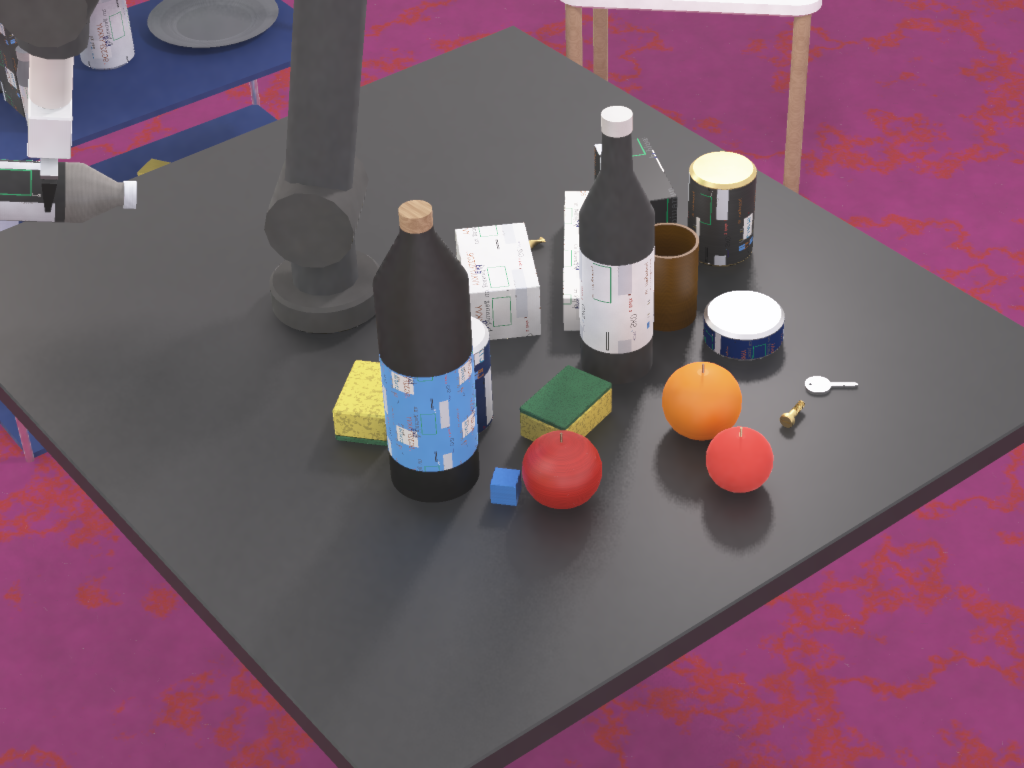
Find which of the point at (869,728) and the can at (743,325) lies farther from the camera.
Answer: the point at (869,728)
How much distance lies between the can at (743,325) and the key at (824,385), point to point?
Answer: 0.11 m
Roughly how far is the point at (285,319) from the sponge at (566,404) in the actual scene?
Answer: 0.36 m
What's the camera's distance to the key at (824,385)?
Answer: 1.99 m
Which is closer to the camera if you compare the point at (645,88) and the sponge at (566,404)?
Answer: the sponge at (566,404)
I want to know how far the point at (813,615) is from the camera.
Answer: 2.70 m
